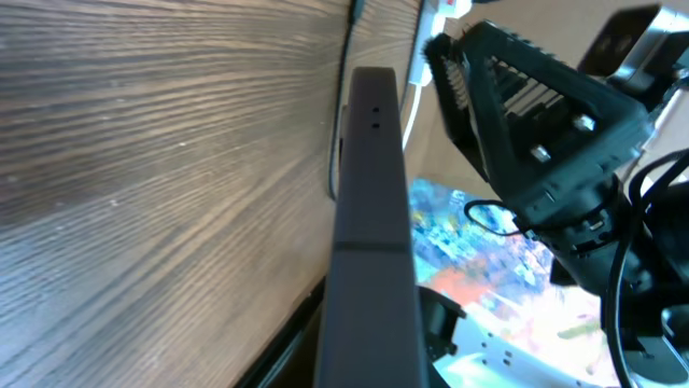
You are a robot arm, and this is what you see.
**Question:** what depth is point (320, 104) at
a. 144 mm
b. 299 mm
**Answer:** b

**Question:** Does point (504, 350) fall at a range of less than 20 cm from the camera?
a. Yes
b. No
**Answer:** b

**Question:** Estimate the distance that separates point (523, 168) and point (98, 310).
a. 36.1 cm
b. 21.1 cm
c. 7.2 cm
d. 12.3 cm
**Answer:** b

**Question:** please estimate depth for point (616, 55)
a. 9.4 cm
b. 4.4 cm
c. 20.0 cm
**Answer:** c

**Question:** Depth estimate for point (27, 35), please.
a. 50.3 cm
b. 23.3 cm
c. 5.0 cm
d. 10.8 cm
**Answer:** d

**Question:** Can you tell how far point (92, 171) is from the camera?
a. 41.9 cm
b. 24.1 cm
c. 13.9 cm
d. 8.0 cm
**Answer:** c

